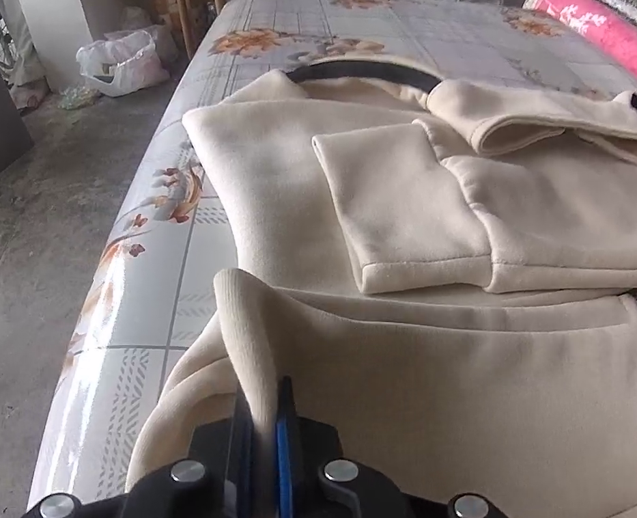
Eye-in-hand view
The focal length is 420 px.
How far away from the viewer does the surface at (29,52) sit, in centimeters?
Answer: approximately 128.3 cm
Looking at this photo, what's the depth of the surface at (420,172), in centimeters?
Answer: approximately 22.4 cm
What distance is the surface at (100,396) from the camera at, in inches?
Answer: approximately 6.2 in
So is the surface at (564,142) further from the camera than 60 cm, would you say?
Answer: no
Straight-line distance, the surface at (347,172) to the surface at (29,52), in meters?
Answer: approximately 1.798 m
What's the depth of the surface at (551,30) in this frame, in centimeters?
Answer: approximately 52.5 cm
